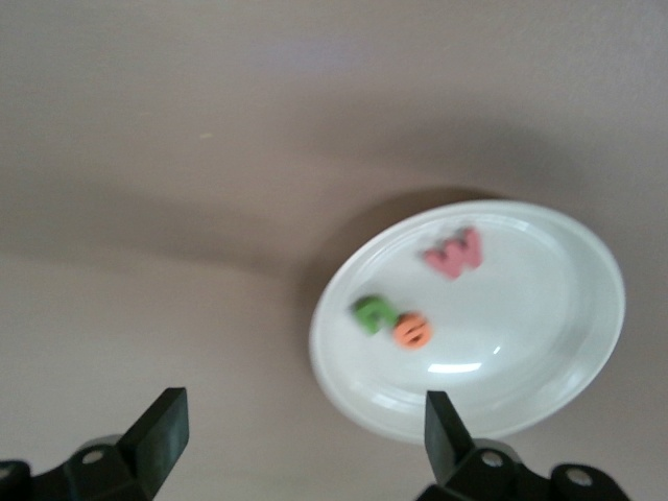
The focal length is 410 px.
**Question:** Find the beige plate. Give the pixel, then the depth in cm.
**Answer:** (533, 312), 27.4 cm

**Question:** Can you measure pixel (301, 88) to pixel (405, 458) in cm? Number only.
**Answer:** 31.5

